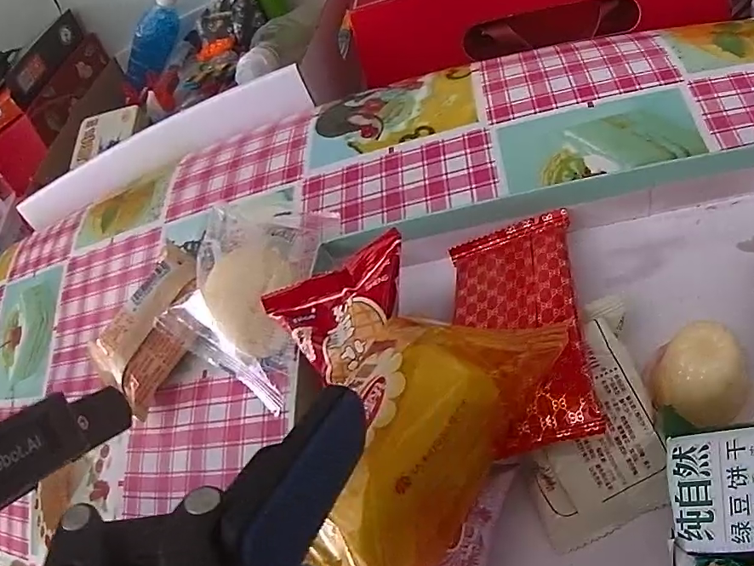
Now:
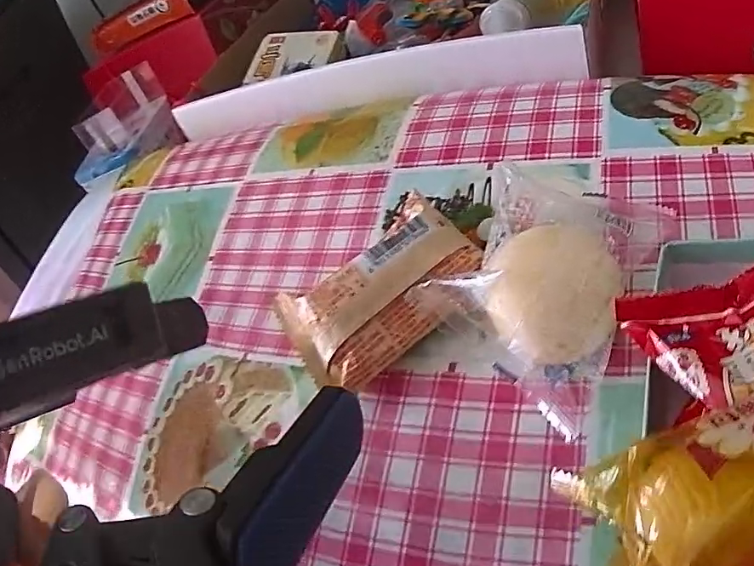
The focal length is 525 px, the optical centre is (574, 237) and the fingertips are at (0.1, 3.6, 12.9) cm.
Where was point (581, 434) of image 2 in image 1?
[284, 409]
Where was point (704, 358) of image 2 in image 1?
[315, 332]
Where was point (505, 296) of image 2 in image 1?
[207, 311]
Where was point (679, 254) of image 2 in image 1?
[336, 249]
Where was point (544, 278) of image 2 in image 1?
[225, 291]
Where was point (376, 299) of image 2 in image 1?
[142, 331]
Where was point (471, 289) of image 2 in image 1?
[191, 310]
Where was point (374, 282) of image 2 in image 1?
[137, 318]
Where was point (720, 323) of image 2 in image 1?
[338, 301]
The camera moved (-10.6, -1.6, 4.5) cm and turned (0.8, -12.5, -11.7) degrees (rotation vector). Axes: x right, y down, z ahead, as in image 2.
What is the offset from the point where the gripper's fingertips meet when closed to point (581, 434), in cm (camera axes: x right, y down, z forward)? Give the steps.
In image 1: (284, 409)
Lens distortion: too large to triangulate
Depth by eye ≈ 19.5 cm
Right of the camera ≈ 0.3 cm
Down from the camera ≈ 7.7 cm
Offset = (right, down, depth) − fingertips = (0.3, 7.7, 19.5) − (0.1, 3.6, 12.9) = (0.2, 4.1, 6.6) cm
If I closed now, would that point be between the fingertips? no
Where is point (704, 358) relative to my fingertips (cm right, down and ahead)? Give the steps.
In image 1: (315, 332)
Lens distortion: too large to triangulate
Depth by eye ≈ 16.0 cm
Right of the camera ≈ 4.1 cm
Down from the camera ≈ 3.8 cm
Offset = (right, down, depth) − fingertips = (4.1, 3.8, 16.0) − (0.1, 3.6, 12.9) = (4.0, 0.2, 3.1) cm
If I closed now, would that point be between the fingertips? no
